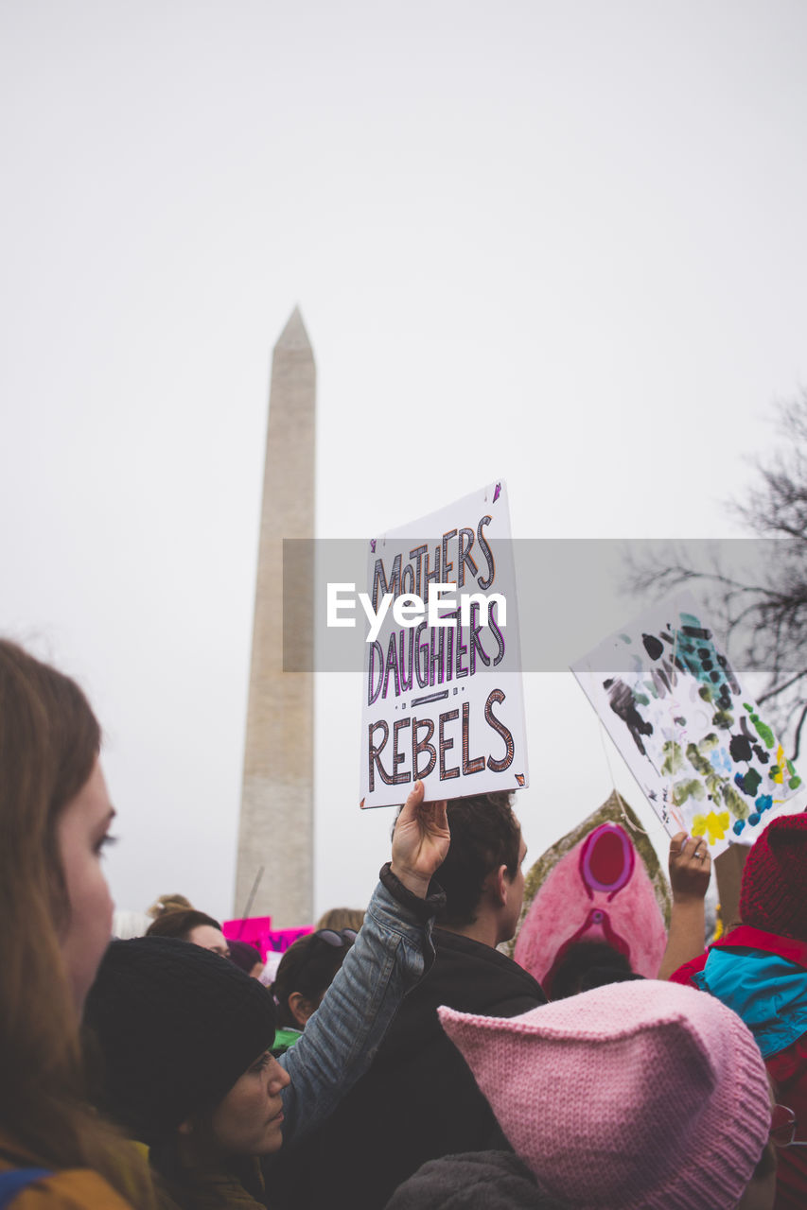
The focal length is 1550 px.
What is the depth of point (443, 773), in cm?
297.3
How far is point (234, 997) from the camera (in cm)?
259.4
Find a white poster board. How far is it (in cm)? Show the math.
Position in the image: (441, 656)
Endpoints: (434, 799), (453, 504)
Span in the image = sqrt((453 - 434)**2 + (799 - 504)**2) = 296 px
True span ~ 59.6 cm
Depth = focal length * true span / span in the image = 1550 * 59.6 / 296 = 312.1 cm
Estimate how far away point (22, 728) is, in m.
2.03
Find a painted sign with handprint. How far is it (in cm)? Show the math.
Position in the image: (689, 726)
Endpoints: (625, 627), (754, 838)
Span in the image = sqrt((754 - 625)**2 + (838 - 627)**2) = 247 px
True span ~ 64.2 cm
Depth = focal length * true span / span in the image = 1550 * 64.2 / 247 = 402.9 cm
